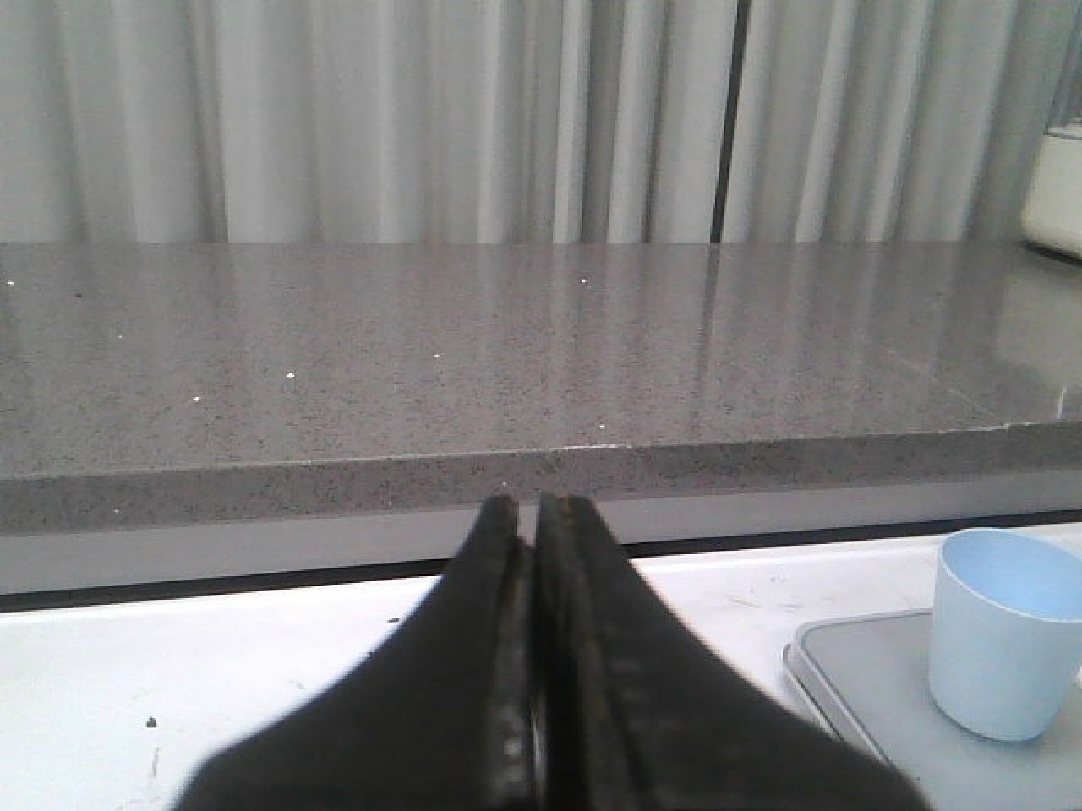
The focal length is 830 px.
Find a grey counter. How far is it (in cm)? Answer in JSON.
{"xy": [509, 353], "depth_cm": 73.6}
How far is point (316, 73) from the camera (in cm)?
104.2
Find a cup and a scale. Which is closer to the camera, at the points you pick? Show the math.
Cup: at (1010, 632), depth ≈ 37.9 cm
Scale: at (847, 674), depth ≈ 45.2 cm
Depths: 37.9 < 45.2
Answer: cup
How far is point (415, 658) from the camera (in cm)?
7.6
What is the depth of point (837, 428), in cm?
61.1
